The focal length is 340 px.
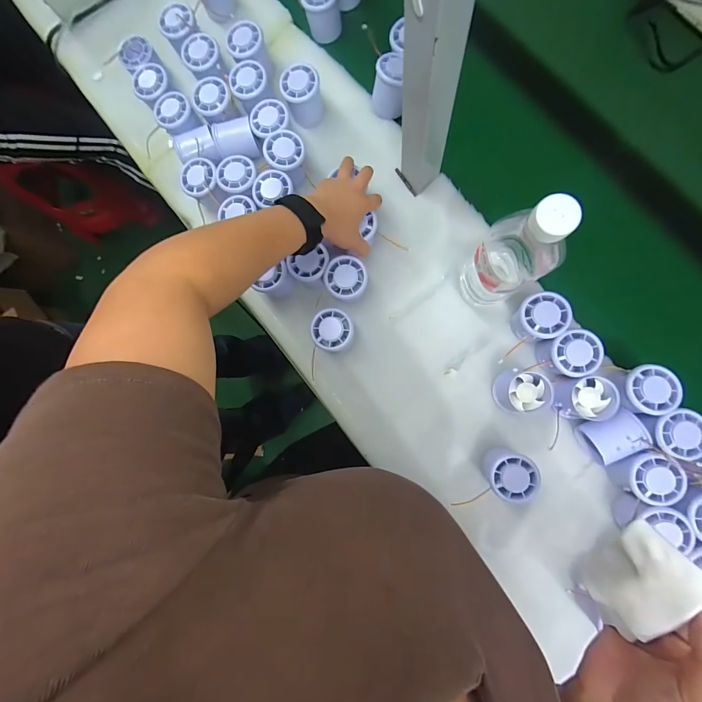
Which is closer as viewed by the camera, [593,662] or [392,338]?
[593,662]

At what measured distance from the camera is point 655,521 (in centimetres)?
37.2

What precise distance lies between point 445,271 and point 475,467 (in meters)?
0.271

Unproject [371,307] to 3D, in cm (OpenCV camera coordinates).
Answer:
(3.1, -6.3, 49.0)

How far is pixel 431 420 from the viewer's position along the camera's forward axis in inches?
18.69

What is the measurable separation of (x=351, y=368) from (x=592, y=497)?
35.5cm

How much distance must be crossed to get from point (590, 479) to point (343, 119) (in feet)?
2.040

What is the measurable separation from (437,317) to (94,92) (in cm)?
73.0

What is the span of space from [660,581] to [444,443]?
26.0cm

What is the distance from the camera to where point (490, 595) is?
0.674 ft

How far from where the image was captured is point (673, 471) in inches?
14.73

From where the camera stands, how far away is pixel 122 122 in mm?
631

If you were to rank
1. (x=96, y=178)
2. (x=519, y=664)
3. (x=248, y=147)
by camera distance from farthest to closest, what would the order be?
(x=96, y=178), (x=248, y=147), (x=519, y=664)

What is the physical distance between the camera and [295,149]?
46.9 centimetres

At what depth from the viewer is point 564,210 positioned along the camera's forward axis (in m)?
0.248

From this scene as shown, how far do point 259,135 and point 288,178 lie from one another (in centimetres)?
8.1

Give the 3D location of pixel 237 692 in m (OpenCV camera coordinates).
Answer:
(-0.031, 0.093, 0.094)

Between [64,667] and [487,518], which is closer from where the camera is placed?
[64,667]

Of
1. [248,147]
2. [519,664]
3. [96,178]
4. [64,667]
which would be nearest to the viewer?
[64,667]

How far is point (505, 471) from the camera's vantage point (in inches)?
15.82

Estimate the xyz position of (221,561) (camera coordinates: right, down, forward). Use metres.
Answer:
(-0.040, 0.065, 0.106)

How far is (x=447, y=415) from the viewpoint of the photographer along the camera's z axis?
0.470 m

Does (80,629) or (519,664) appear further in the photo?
(519,664)
